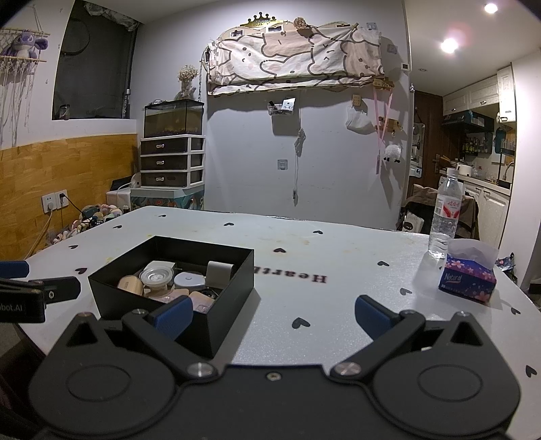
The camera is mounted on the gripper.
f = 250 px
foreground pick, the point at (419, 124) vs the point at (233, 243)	the point at (233, 243)
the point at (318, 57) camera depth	1.04 meters
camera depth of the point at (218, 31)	1.11 meters
